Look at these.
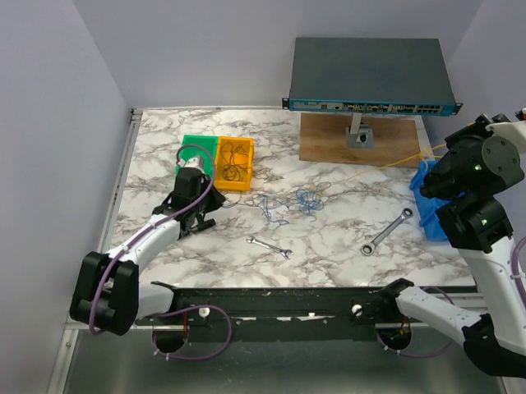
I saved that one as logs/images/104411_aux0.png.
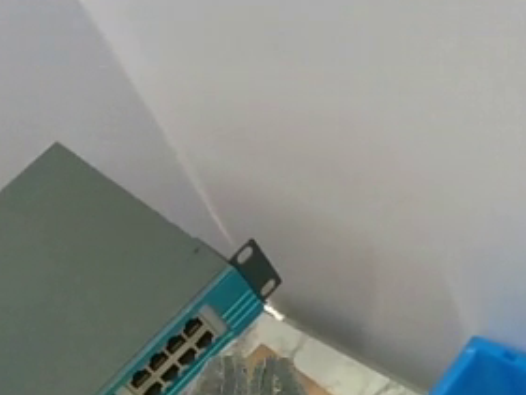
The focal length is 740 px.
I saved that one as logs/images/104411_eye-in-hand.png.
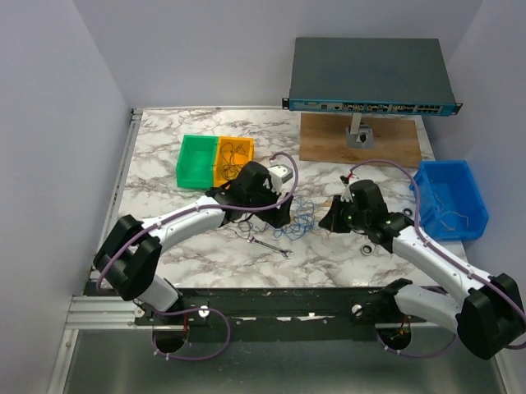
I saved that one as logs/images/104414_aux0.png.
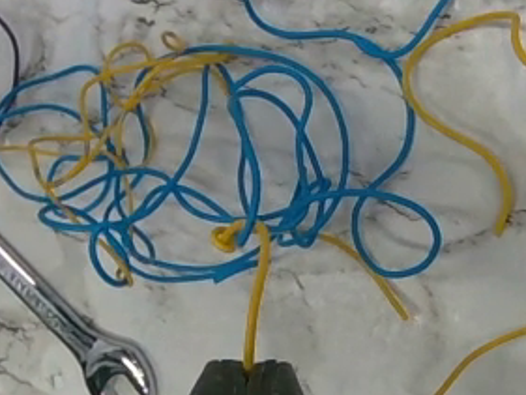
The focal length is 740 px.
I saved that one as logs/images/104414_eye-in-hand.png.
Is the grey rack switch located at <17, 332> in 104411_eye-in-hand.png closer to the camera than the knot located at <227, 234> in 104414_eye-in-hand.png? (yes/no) No
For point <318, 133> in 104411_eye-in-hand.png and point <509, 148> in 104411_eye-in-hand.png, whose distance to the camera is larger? Point <318, 133> in 104411_eye-in-hand.png
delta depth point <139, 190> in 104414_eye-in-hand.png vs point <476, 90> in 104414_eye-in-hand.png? Approx. 58 mm
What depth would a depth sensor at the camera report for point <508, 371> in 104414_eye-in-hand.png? Approx. 204 mm
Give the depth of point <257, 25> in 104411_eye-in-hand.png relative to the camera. Approx. 524 mm
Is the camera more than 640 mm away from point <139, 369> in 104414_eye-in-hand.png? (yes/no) No
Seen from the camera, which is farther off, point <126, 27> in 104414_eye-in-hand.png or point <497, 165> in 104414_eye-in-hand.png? Point <126, 27> in 104414_eye-in-hand.png
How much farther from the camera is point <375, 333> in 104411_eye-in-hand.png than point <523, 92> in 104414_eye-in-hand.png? 544 mm
